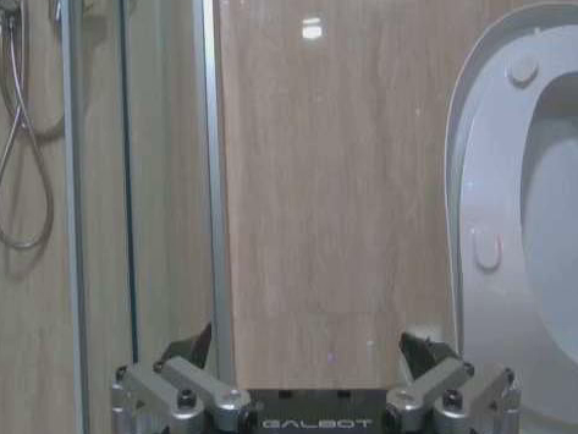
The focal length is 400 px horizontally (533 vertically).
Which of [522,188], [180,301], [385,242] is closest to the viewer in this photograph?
[522,188]

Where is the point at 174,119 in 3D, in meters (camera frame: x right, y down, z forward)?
(-0.215, -0.136, 0.738)

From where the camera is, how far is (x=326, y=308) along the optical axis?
0.875m

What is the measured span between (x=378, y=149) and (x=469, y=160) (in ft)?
1.113

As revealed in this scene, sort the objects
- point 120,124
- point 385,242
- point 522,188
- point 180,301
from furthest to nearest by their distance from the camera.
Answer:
point 385,242 > point 180,301 > point 522,188 > point 120,124

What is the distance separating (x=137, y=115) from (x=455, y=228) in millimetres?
450

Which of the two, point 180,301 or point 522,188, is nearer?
point 522,188

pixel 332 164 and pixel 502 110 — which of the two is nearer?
pixel 502 110

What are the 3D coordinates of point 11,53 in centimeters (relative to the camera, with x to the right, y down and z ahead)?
(-67.5, -29.9, 96.1)

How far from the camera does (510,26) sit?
0.630 meters

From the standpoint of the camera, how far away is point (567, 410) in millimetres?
485

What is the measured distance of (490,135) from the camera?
0.566 metres

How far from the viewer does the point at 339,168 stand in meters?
0.891

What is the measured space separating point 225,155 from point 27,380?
642mm

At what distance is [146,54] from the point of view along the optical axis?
604 millimetres

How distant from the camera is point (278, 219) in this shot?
35.38 inches

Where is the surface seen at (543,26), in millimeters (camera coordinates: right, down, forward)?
(408, -230, 630)

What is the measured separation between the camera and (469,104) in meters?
0.596

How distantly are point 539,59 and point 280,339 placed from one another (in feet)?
2.045

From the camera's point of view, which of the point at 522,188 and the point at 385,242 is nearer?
the point at 522,188

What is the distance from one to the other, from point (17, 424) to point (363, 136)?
98.2cm

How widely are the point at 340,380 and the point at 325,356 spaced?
50mm

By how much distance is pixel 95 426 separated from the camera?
1.557 ft
